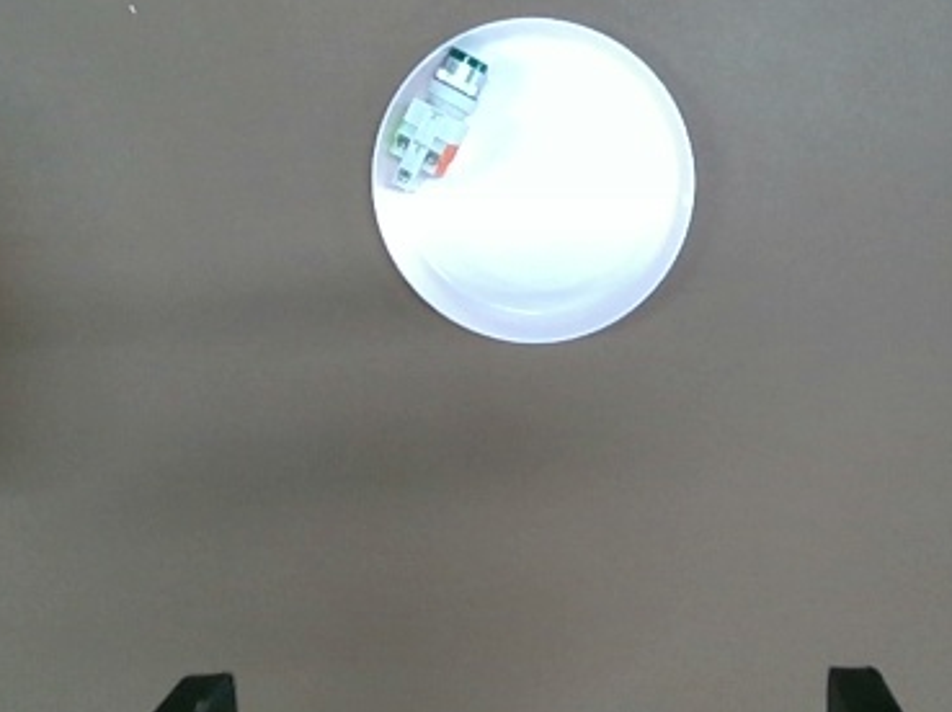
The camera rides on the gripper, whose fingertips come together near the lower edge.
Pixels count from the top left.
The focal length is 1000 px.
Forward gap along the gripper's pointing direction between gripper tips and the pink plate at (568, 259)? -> 17.2 inches
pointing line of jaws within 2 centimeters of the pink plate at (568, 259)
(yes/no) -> no
